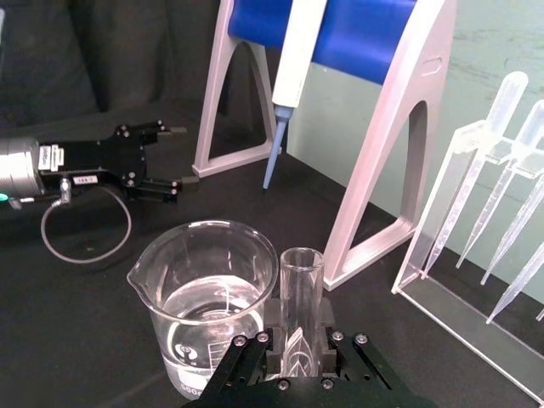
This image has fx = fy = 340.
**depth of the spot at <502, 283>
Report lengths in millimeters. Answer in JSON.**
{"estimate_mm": 379}

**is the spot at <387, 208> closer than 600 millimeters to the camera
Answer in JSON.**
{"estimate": false}

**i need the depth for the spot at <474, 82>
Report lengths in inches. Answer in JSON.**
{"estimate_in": 24.0}

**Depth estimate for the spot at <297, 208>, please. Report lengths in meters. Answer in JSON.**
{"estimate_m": 0.501}

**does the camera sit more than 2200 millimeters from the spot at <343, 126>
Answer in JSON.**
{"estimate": false}

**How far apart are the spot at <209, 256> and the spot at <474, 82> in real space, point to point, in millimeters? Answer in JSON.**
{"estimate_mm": 599}

